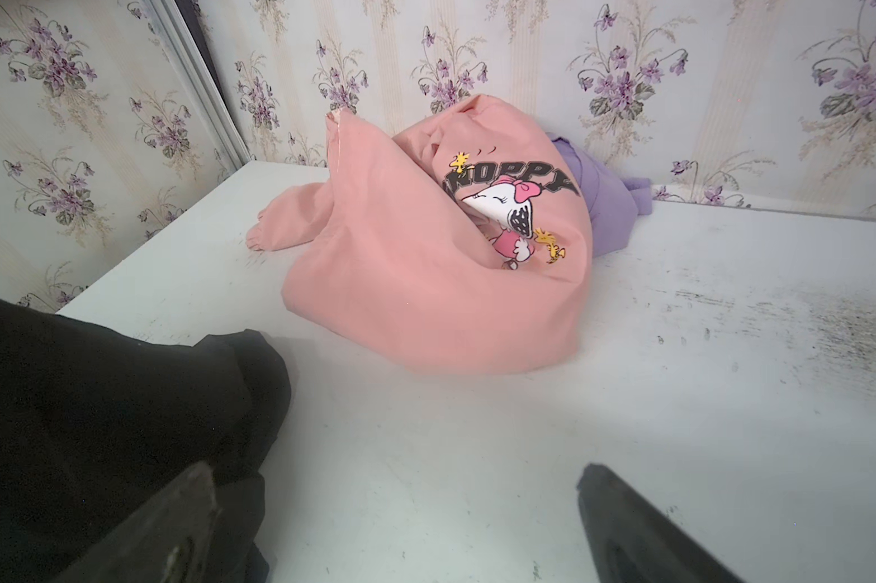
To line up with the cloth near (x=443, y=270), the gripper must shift right.
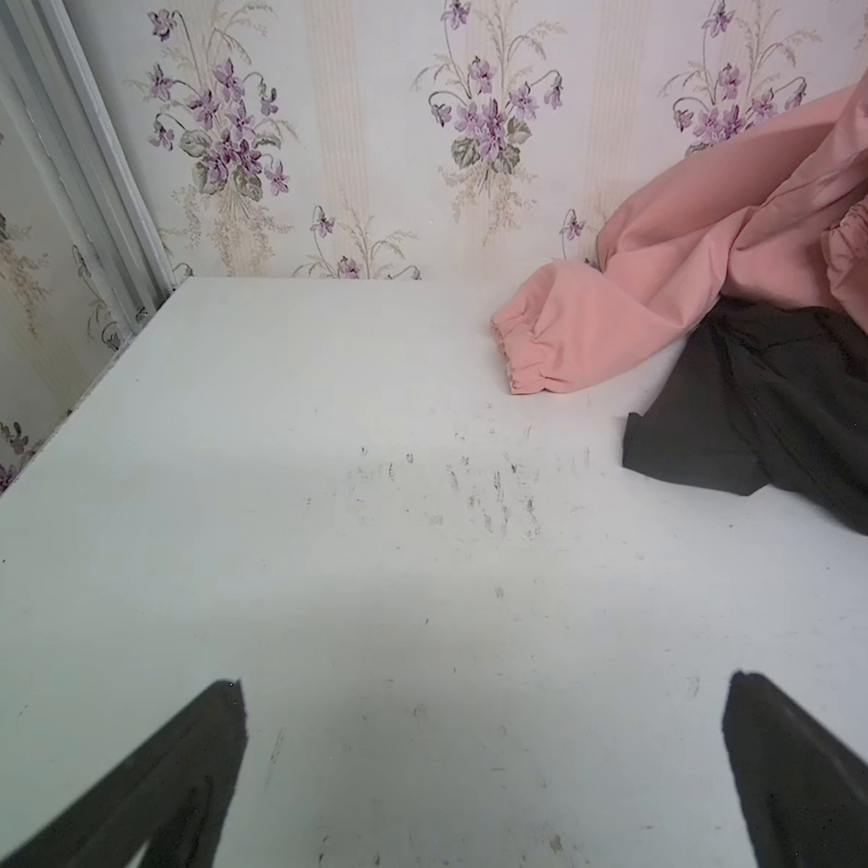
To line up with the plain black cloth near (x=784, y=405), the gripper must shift right.
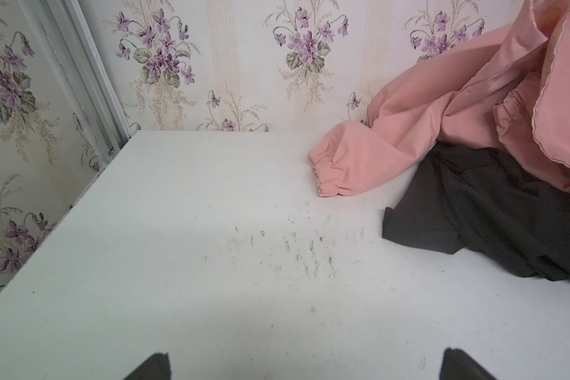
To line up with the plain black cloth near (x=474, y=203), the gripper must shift right.
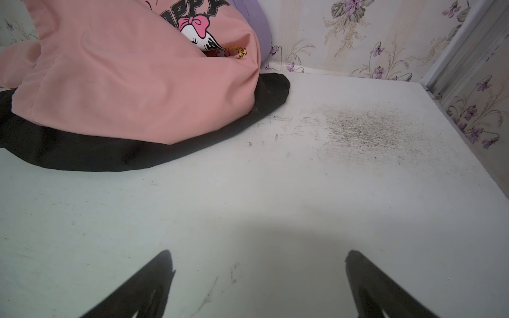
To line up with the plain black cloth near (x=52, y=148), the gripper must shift left.
